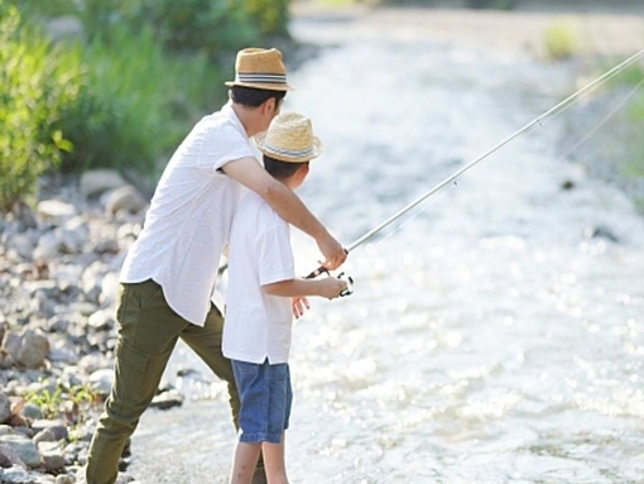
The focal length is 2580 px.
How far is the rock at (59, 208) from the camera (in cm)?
1718.7
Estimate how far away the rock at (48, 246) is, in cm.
1526.6
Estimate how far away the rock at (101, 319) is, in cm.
1269.5
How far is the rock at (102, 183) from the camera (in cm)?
1889.1
